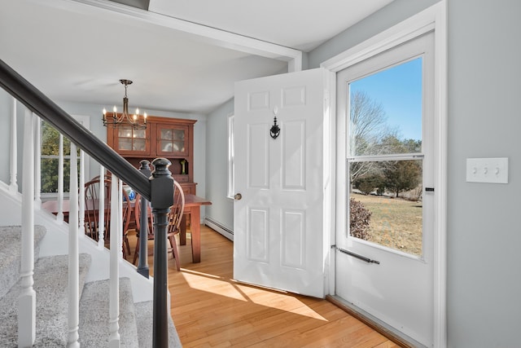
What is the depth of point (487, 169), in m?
1.464
